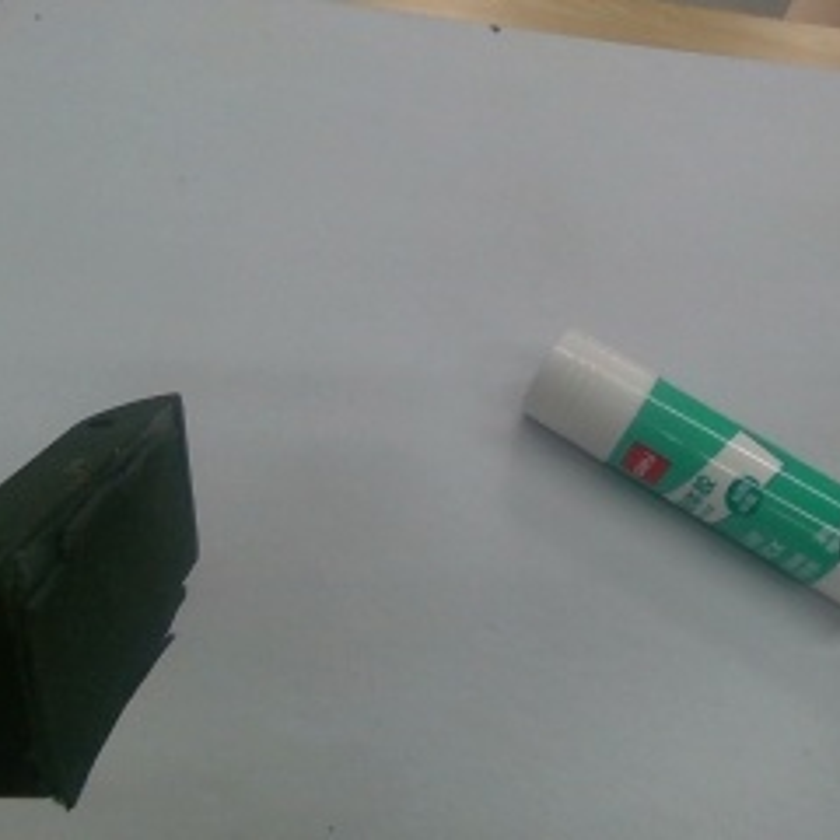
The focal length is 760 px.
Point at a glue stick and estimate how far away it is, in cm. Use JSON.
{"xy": [596, 397], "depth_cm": 18.6}
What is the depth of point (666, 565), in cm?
18.7
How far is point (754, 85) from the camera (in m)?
0.35
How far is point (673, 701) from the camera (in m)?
0.17
